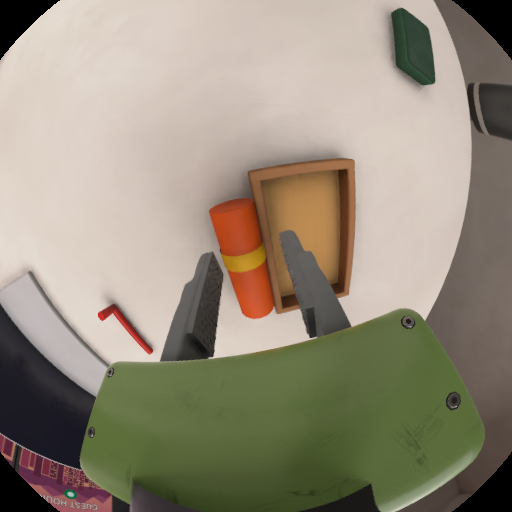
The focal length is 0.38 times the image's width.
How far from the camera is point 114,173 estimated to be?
0.133m

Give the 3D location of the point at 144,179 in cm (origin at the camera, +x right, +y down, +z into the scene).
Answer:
(-9.7, -6.7, 14.1)

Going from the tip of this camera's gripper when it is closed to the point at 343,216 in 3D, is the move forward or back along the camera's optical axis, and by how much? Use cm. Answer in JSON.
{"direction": "forward", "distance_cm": 2.1}

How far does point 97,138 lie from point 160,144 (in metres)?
0.070

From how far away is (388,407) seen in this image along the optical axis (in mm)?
23

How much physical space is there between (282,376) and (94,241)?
0.225 metres

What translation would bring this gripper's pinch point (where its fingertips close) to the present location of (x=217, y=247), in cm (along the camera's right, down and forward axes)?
(-3.2, -0.2, 3.7)

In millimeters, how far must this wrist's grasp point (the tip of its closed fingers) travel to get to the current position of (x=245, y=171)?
64

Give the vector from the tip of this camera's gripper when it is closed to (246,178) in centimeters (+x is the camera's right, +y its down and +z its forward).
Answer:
(-0.3, -5.9, 0.8)

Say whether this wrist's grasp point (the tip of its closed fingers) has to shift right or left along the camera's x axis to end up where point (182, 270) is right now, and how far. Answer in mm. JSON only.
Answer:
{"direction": "left", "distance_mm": 71}

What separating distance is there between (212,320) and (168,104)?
0.165 metres

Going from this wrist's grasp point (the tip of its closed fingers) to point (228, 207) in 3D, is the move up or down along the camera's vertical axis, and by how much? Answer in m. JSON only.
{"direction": "up", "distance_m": 0.030}

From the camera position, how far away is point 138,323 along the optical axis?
0.226 metres

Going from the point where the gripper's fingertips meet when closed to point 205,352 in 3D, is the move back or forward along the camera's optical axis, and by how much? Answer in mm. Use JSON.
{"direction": "back", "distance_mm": 64}

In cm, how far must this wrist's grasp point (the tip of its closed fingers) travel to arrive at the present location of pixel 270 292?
5.9

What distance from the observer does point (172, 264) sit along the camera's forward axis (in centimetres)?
18.6

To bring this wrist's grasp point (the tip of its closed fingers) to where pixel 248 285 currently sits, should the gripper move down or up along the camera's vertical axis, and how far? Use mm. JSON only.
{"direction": "down", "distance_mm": 31}

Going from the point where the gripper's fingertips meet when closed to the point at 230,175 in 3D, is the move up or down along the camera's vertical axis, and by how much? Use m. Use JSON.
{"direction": "up", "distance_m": 0.061}

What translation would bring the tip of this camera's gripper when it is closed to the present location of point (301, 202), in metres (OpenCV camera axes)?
(0.046, -0.042, 0.020)

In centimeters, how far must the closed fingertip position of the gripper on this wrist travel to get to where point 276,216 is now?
4.5
